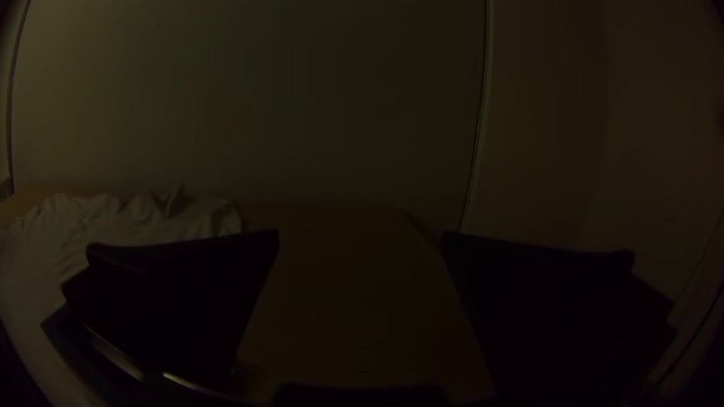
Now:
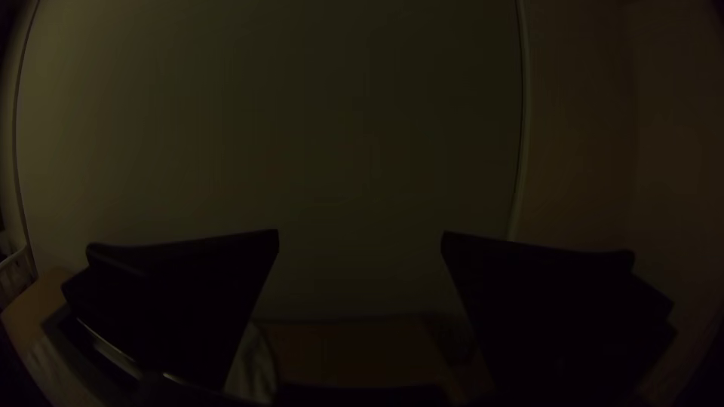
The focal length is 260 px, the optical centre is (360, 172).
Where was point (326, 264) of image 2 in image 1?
[304, 138]
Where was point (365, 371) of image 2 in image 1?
[336, 234]
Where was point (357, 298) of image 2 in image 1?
[330, 181]
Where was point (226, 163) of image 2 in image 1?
[226, 43]
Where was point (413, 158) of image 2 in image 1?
[386, 51]
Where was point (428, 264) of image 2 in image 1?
[400, 153]
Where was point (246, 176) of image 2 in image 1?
[242, 53]
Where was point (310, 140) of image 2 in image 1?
[301, 27]
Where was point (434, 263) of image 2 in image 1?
[405, 153]
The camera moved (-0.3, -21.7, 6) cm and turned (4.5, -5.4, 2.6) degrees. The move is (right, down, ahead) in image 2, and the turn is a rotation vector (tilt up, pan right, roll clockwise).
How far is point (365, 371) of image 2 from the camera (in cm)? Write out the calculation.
In image 1: (336, 234)
Lens distortion: too large to triangulate
Depth by eye ≈ 36.0 cm
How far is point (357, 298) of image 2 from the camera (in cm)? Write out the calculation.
In image 1: (330, 181)
Lens distortion: too large to triangulate
Depth by eye ≈ 54.0 cm
